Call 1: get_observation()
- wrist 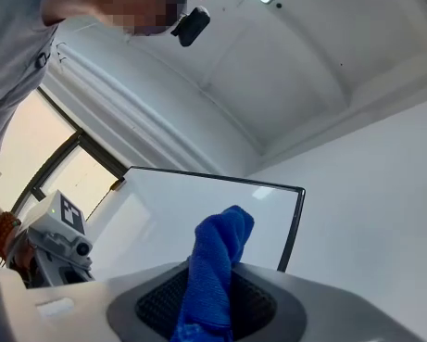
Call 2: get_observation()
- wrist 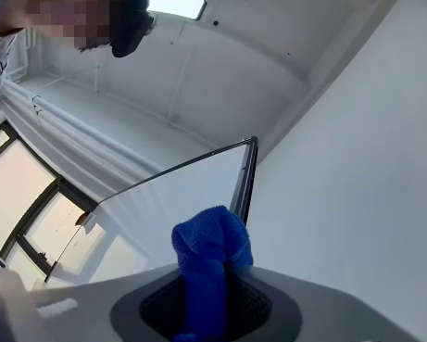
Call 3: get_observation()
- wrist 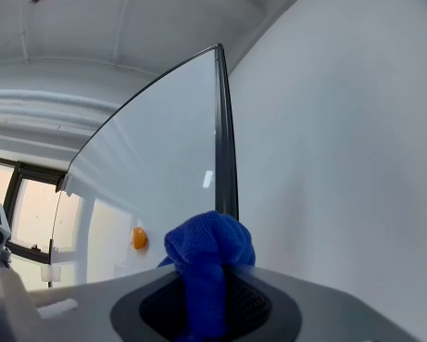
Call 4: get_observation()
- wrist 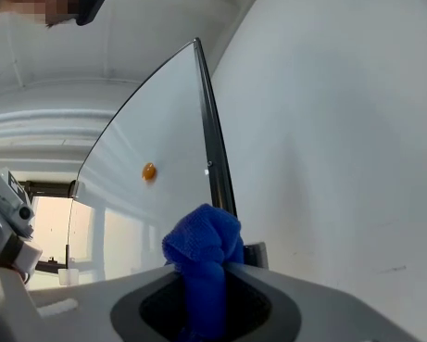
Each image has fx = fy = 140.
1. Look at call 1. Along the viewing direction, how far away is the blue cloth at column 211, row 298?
2.6 inches
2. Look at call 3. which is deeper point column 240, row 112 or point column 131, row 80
point column 131, row 80
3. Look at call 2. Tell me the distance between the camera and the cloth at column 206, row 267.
2.9 inches
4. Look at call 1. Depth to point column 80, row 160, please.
50.6 inches
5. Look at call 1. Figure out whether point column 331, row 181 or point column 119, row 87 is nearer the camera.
point column 331, row 181
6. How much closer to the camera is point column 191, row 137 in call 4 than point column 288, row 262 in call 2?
8.4 inches
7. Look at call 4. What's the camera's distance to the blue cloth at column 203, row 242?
2.7 inches
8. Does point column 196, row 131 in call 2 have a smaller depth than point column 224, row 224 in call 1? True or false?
false
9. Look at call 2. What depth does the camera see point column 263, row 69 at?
56.7 inches
